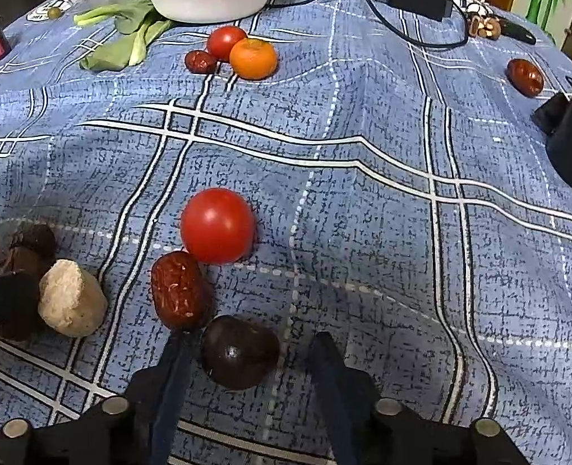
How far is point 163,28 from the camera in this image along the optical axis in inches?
10.63

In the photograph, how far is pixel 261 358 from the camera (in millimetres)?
108

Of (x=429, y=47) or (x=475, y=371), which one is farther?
(x=429, y=47)

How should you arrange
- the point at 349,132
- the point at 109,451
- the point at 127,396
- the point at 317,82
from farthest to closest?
the point at 317,82 > the point at 349,132 > the point at 127,396 > the point at 109,451

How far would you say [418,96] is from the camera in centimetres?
19.7

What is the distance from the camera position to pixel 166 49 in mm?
253

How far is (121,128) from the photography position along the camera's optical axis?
0.176 metres

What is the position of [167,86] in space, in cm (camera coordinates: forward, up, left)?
(21.4, 10.3, 7.9)

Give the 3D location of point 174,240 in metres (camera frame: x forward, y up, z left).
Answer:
(0.151, -0.004, 0.051)

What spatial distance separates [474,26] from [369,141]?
276 millimetres

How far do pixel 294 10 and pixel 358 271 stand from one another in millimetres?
282

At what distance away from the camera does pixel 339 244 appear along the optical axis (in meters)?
0.147

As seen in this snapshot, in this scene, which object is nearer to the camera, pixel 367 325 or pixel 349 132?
pixel 367 325

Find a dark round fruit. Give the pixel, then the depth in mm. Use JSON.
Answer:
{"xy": [240, 351], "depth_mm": 107}

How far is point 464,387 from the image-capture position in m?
0.105

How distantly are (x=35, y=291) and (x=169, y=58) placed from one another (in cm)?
21.2

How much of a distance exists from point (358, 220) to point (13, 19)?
140.9 centimetres

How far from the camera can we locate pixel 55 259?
0.144 metres
